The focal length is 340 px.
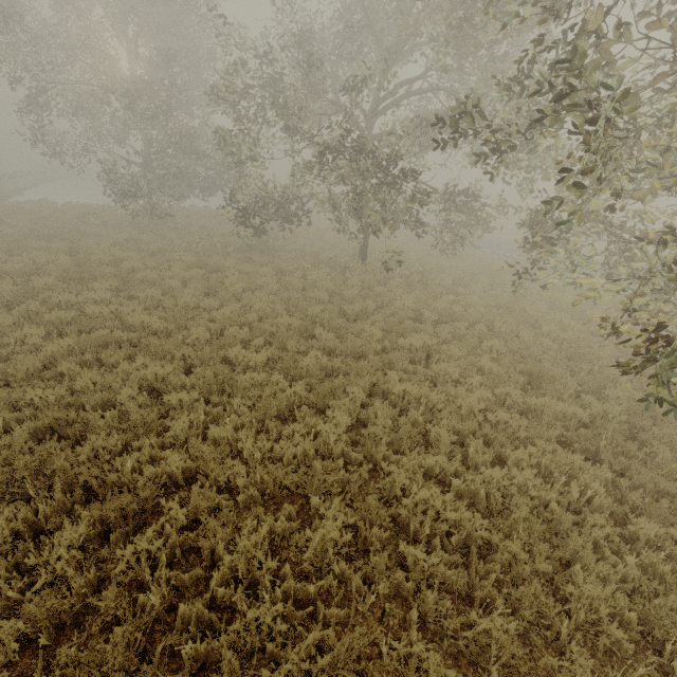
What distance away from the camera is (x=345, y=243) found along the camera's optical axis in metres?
20.4

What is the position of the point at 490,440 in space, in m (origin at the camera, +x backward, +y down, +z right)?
(-6.30, 1.90, 2.82)

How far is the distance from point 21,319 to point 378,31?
14.5 m

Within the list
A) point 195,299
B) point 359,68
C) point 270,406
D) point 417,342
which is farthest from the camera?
point 359,68

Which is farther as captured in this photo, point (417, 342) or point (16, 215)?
point (16, 215)

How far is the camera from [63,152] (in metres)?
19.3

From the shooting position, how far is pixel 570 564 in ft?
14.4

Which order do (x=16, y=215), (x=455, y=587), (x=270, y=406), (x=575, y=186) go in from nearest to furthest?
(x=455, y=587) < (x=575, y=186) < (x=270, y=406) < (x=16, y=215)

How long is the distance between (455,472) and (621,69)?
6368mm

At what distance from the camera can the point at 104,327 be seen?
27.3 ft

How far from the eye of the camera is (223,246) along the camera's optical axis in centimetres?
1745

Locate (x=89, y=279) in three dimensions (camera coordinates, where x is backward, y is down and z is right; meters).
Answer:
(-11.47, -1.99, -8.44)

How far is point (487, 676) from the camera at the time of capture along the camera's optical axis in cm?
314

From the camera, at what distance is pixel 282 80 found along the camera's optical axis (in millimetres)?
12953

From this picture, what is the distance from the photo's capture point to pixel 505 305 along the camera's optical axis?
12.7 m

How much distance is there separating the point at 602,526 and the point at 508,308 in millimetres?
8885

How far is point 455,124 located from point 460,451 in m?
5.75

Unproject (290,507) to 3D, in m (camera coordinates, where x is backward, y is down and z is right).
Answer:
(-4.56, 2.27, -0.65)

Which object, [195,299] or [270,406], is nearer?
[270,406]

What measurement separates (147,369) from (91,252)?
34.0 ft

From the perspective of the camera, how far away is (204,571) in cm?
396

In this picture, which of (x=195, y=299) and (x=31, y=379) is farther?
(x=195, y=299)

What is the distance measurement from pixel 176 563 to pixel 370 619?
2329mm
